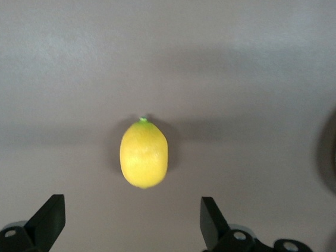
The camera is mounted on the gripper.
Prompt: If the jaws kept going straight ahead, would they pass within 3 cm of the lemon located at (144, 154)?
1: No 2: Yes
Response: 2

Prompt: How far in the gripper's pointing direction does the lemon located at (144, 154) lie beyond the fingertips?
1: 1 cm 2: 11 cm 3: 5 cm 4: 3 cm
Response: 2

